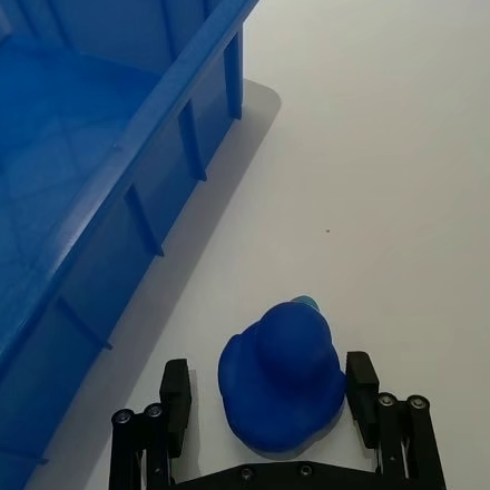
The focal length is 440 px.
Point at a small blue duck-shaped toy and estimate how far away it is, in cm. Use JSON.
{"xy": [282, 379], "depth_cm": 14.3}
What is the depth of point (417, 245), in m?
0.21
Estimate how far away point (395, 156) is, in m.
0.24
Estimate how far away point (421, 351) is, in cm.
18.6
